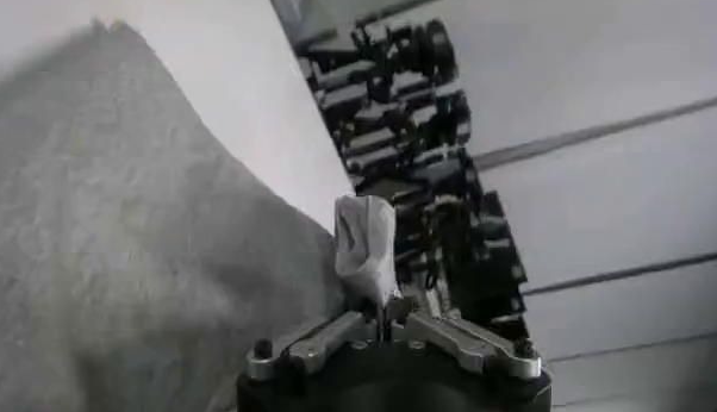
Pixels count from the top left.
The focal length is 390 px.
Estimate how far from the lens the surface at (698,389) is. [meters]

3.579m, roughly.

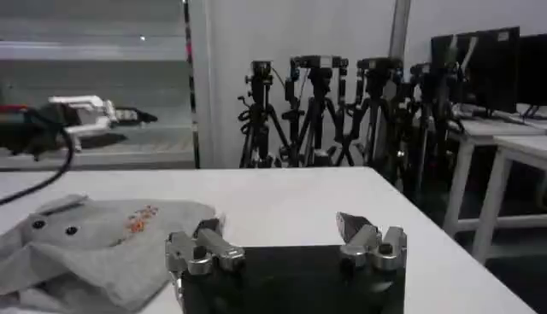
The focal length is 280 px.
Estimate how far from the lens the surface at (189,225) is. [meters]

0.441m, roughly.

